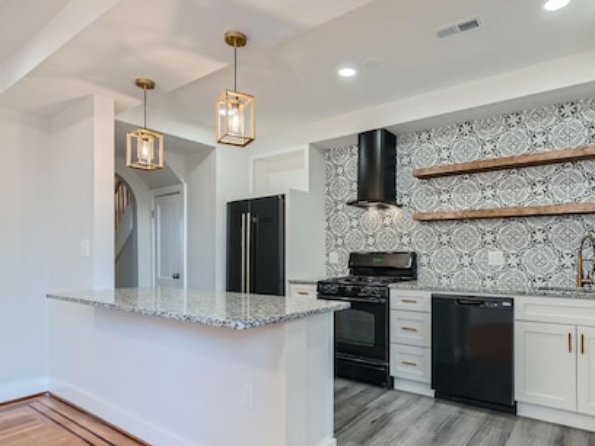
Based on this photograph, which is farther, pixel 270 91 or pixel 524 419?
pixel 270 91

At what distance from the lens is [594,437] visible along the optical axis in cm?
219

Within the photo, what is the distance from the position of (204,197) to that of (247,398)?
127 inches

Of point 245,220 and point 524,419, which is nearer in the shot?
point 524,419

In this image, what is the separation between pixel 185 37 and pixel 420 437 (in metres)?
2.80

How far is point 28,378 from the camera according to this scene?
3586 mm

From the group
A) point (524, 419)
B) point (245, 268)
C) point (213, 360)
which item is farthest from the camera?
point (245, 268)

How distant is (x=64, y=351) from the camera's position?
3.44 meters

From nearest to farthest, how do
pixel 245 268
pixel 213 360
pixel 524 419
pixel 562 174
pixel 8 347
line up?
1. pixel 213 360
2. pixel 524 419
3. pixel 562 174
4. pixel 8 347
5. pixel 245 268

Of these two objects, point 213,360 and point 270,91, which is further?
point 270,91

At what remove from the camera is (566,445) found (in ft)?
6.97

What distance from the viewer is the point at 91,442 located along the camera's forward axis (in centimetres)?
256

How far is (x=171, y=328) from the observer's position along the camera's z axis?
2312 mm

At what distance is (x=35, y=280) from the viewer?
3.74m

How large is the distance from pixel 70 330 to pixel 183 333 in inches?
65.0

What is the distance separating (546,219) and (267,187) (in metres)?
3.23

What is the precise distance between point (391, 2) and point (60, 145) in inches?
118

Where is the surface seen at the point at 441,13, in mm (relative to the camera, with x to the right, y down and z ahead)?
(864, -1227, 2353)

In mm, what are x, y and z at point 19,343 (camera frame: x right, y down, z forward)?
(-2318, 1041, 3592)

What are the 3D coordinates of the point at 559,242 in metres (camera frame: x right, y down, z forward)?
(2.12, 0.16, 2.95)

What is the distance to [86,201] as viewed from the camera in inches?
133

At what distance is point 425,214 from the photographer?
3590mm

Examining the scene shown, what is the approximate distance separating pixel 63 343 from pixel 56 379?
0.36 meters
